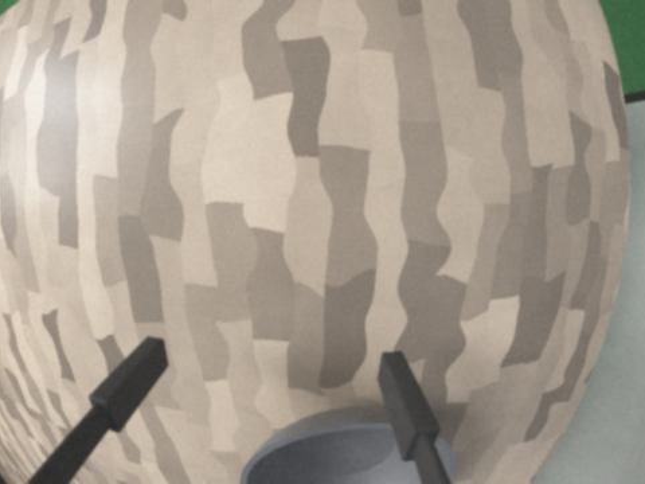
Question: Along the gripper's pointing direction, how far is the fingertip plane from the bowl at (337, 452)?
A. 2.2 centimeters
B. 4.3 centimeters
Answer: A

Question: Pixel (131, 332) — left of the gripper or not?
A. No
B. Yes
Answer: B

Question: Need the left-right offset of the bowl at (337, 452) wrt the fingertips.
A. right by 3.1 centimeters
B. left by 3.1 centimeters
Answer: A

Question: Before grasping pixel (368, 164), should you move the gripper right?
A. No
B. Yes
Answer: B

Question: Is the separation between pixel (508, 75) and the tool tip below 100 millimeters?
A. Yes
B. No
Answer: B

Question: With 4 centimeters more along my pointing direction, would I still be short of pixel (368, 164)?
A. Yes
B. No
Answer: B

